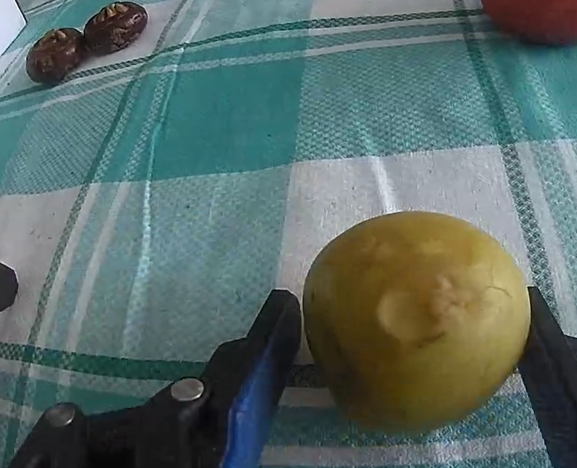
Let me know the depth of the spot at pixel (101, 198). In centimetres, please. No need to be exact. about 18 centimetres
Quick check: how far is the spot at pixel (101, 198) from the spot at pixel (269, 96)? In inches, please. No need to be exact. about 3 inches
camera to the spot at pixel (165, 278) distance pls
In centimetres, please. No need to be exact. about 15 centimetres
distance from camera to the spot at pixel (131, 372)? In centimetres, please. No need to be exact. about 13 centimetres
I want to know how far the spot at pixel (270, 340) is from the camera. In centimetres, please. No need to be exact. about 9 centimetres
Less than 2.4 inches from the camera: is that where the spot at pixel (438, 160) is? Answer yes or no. no
